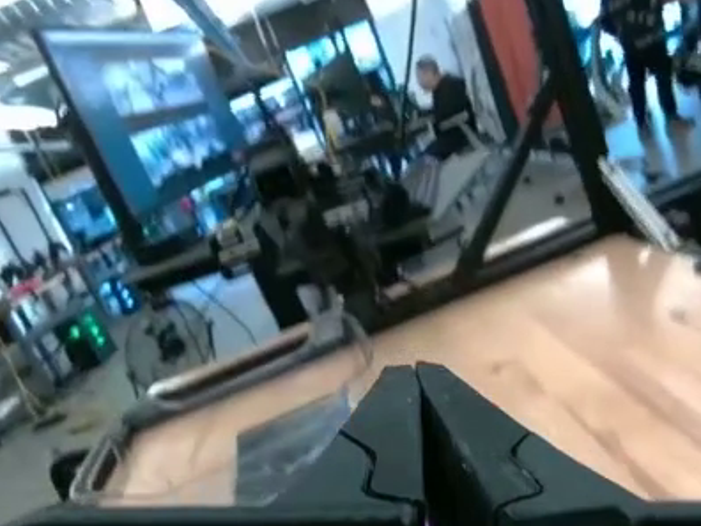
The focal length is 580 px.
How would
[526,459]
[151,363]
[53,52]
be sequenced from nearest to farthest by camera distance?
[526,459] < [53,52] < [151,363]

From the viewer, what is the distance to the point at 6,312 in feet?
13.548

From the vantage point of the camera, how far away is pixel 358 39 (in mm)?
4597

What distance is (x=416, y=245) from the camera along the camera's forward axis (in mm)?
1006

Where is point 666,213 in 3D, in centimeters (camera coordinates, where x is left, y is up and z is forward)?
(-43.0, 6.7, 77.4)

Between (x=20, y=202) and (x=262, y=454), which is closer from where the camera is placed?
(x=262, y=454)

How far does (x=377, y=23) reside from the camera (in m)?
4.621

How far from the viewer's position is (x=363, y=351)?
0.734 metres

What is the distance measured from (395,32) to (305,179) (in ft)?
14.494

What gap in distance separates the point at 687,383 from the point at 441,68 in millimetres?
4406

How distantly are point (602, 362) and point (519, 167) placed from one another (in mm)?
329

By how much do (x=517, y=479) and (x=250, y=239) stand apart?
0.583 meters

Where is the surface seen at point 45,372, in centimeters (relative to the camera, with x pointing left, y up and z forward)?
(228.0, -82.2, 425.2)

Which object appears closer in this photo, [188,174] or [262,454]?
[262,454]

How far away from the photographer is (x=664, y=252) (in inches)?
25.93

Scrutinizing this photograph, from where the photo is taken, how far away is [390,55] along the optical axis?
4677 mm

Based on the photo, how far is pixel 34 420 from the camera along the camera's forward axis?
3.939 metres

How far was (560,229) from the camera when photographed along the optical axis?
83.2 cm

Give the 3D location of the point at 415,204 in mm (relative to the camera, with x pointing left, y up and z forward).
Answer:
(-118, 105, 1045)

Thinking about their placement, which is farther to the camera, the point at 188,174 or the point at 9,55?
the point at 9,55

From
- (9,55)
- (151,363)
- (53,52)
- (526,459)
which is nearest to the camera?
(526,459)

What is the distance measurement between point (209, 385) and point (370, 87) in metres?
3.324

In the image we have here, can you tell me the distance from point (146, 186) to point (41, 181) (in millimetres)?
4130
